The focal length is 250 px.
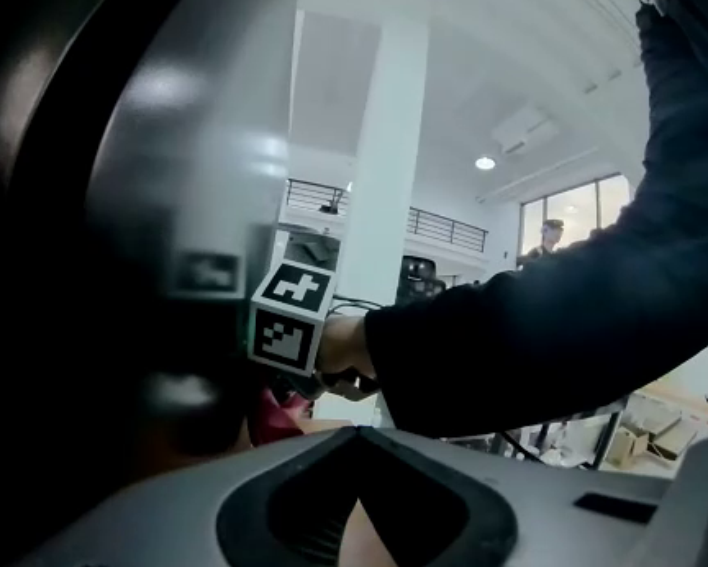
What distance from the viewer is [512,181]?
554.2 cm

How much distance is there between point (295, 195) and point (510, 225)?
19.674ft

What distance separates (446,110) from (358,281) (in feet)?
16.895

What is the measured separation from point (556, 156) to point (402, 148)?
19.175ft

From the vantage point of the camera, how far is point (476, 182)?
21.414ft

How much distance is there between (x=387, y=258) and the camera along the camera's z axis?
87.8cm

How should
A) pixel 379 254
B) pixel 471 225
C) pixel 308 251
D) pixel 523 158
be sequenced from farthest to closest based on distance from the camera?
pixel 471 225, pixel 523 158, pixel 308 251, pixel 379 254

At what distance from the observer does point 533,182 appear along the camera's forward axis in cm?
517.3

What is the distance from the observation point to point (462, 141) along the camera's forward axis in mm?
5096

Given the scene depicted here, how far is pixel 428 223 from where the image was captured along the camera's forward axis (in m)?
6.892

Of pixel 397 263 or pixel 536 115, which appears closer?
pixel 397 263

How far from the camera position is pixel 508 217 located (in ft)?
20.956

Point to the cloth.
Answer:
(281, 415)

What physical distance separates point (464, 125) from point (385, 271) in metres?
5.408

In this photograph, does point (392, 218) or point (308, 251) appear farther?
point (308, 251)

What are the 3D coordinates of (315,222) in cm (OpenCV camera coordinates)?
(-101.8, -164.6, 650.1)

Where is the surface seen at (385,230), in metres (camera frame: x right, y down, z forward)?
(0.114, -0.191, 0.876)

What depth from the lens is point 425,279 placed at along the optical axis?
1.950 metres
